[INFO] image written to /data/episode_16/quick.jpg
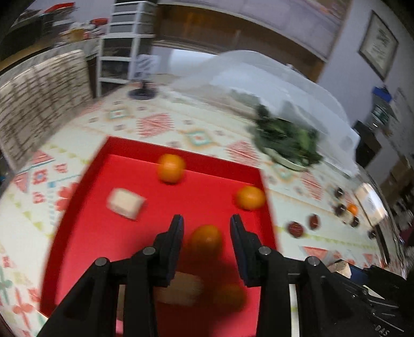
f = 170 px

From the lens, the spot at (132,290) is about 4.5 centimetres away.
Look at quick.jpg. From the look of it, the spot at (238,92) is 46.0 centimetres from the camera.
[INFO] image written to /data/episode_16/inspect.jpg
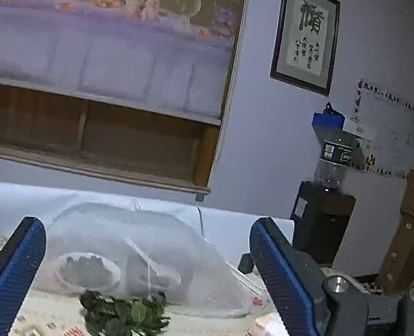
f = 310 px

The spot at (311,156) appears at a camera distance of 209.3 centimetres.
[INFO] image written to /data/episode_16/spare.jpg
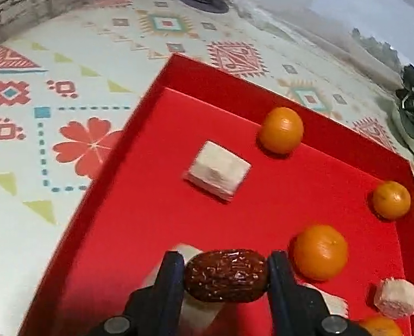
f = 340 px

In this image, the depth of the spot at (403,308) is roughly 17.4 centimetres.
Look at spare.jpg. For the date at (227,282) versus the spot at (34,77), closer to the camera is the date at (227,282).
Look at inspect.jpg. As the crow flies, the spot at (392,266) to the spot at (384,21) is 226.8 centimetres.
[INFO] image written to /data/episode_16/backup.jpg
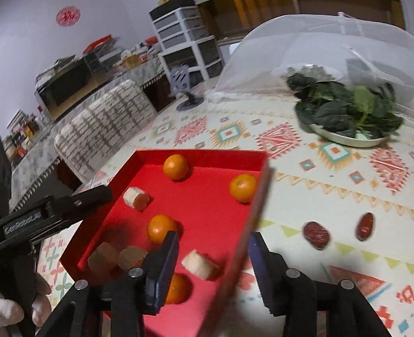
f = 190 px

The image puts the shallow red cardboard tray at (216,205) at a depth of 22.7 centimetres.
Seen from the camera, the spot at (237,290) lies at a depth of 14.7 centimetres.
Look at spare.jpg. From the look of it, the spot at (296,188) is 24.8 centimetres from the camera.
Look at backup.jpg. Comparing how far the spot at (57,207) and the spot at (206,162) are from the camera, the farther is the spot at (206,162).
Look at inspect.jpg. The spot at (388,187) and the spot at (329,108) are 124.6 centimetres apart.
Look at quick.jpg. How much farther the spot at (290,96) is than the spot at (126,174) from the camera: 27.2 centimetres.
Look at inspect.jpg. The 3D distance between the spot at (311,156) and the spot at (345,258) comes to 112.8 centimetres.
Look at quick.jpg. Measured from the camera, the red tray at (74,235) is 12.6 centimetres away.
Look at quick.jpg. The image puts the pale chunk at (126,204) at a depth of 15.2 centimetres.
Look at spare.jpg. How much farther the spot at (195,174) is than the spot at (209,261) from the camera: 8.6 centimetres.
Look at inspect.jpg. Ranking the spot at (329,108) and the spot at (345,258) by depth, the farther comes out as the spot at (345,258).
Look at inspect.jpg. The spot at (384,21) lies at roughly 210.9 centimetres from the camera.
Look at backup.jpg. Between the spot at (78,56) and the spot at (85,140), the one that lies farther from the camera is the spot at (78,56).
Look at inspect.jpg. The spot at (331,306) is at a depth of 8.7 centimetres.
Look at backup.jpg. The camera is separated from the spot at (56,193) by 120.6 centimetres.
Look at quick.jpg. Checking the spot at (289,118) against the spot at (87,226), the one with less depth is the spot at (87,226).
